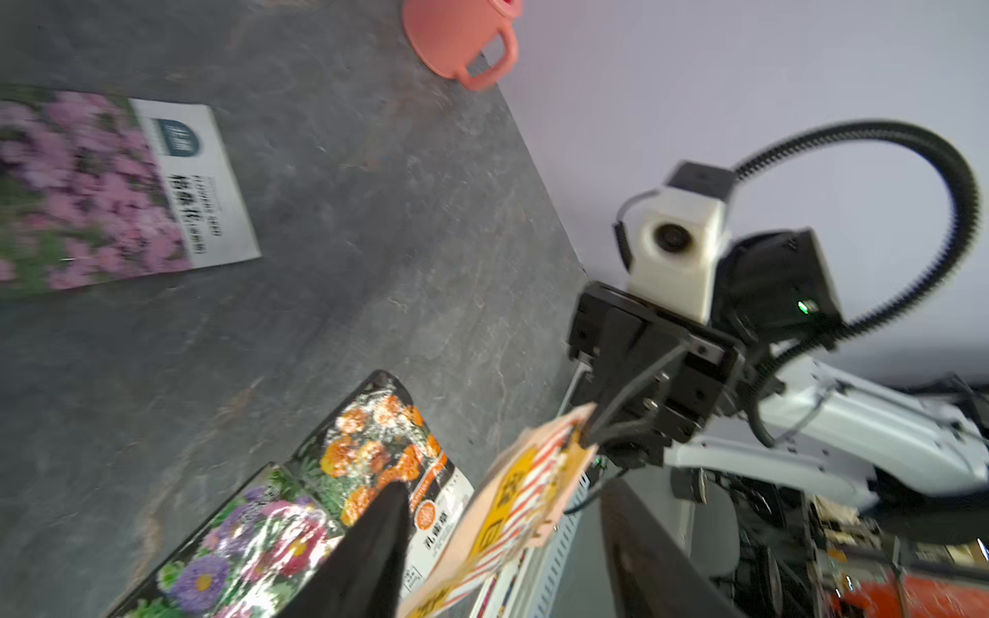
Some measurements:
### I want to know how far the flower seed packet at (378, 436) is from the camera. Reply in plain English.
I'd estimate 32.0cm.

